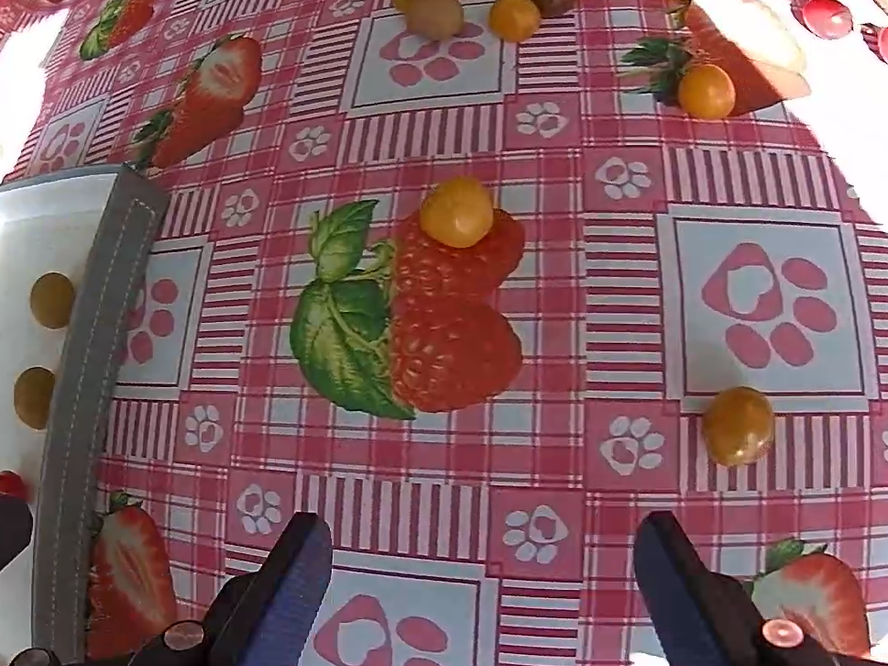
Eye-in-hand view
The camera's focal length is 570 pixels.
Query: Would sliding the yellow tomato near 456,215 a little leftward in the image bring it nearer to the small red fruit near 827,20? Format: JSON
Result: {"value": "no"}
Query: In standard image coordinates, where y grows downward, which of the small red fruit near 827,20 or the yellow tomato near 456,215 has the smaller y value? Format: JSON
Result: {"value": "the small red fruit"}
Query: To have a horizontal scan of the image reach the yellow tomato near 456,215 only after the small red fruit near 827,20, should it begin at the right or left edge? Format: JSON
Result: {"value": "right"}
